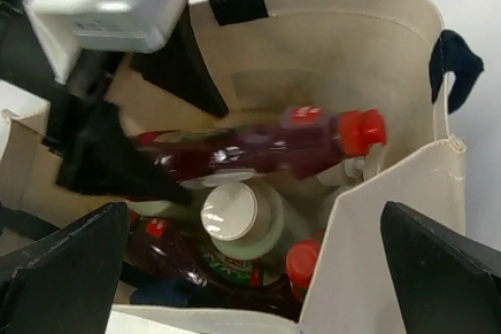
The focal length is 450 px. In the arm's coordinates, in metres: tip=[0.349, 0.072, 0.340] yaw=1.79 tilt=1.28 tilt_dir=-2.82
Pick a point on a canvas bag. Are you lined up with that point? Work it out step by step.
Canvas bag: pixel (344, 48)
Spot straight below the gripper: (363, 295)
Gap right in the picture ≈ 0.019 m, ignoring height (the point only appears left of the landing spot because of the viewpoint)
Gap up in the picture ≈ 0.175 m
Picture right, in the arm's axes = (cos(yaw), sin(yaw)) = (cos(1.79), sin(1.79)) = (-0.217, 0.976)
Picture up, in the arm's axes = (-sin(yaw), cos(yaw)) = (-0.976, -0.217)
Move = gap right · picture right + gap up · picture up = 0.019 · (-0.217, 0.976) + 0.175 · (-0.976, -0.217) = (-0.175, -0.019) m
New position = tip + move = (0.349, 0.072) + (-0.175, -0.019) = (0.174, 0.053) m
Length of the move = √((-0.175)² + (-0.019)²) = 0.176 m
Lined up (within 0.02 m)? 0.176 ≥ 0.02, so no
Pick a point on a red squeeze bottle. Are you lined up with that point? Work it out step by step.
Red squeeze bottle: pixel (311, 140)
Spot straight below the gripper: (363, 295)
Gap right in the picture ≈ -0.008 m
Gap up in the picture ≈ 0.090 m
Picture right, in the arm's axes = (cos(yaw), sin(yaw)) = (cos(1.79), sin(1.79)) = (-0.217, 0.976)
Picture up, in the arm's axes = (-sin(yaw), cos(yaw)) = (-0.976, -0.217)
Move = gap right · picture right + gap up · picture up = -0.008 · (-0.217, 0.976) + 0.090 · (-0.976, -0.217) = (-0.086, -0.027) m
New position = tip + move = (0.349, 0.072) + (-0.086, -0.027) = (0.263, 0.045) m
Length of the move = √((-0.086)² + (-0.027)²) = 0.090 m
Lined up (within 0.02 m)? 0.090 ≥ 0.02, so no
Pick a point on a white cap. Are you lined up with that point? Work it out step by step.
White cap: pixel (234, 212)
Spot straight below the gripper: (363, 295)
Gap right in the picture ≈ -0.075 m
Gap up in the picture ≈ 0.051 m
Picture right, in the arm's axes = (cos(yaw), sin(yaw)) = (cos(1.79), sin(1.79)) = (-0.217, 0.976)
Picture up, in the arm's axes = (-sin(yaw), cos(yaw)) = (-0.976, -0.217)
Move = gap right · picture right + gap up · picture up = -0.075 · (-0.217, 0.976) + 0.051 · (-0.976, -0.217) = (-0.034, -0.084) m
New position = tip + move = (0.349, 0.072) + (-0.034, -0.084) = (0.315, -0.012) m
Length of the move = √((-0.034)² + (-0.084)²) = 0.091 m
Lined up (within 0.02 m)? 0.091 ≥ 0.02, so no
